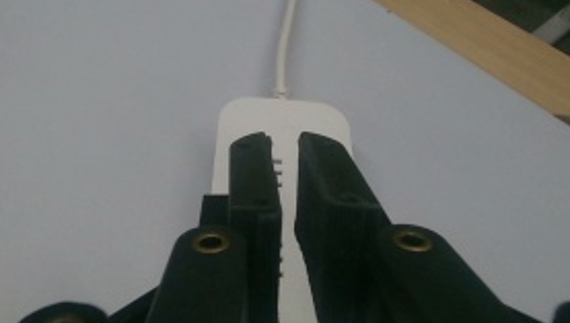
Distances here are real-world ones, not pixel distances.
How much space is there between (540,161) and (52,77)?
299 millimetres

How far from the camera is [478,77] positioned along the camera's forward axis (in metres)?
0.317

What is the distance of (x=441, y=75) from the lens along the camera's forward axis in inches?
12.29

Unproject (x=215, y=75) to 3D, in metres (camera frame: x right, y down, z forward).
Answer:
(-0.045, -0.055, 0.281)

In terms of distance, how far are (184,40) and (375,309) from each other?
25.7cm

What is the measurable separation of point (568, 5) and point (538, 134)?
1.538m

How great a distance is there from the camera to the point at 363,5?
0.342 meters

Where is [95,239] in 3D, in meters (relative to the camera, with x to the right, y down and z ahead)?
(-0.092, 0.038, 0.209)

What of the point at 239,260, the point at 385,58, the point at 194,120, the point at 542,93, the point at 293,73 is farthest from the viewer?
the point at 542,93

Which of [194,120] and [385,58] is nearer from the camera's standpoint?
[194,120]

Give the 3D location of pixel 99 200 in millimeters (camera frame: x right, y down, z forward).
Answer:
(-95, 20, 220)

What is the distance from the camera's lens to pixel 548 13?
162.0cm

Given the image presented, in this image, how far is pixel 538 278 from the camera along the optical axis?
0.239 metres

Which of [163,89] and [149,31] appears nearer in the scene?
[163,89]

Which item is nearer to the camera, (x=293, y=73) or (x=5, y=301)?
(x=5, y=301)

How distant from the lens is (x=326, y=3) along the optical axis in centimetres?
33.6

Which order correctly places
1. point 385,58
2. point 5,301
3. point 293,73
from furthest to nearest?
point 385,58 → point 293,73 → point 5,301

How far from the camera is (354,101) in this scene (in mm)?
286

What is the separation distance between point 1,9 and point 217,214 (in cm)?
29.4

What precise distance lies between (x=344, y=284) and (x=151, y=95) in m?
0.215

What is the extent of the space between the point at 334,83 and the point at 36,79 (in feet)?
0.612

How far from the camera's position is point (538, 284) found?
0.237m

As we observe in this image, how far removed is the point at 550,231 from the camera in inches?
10.10
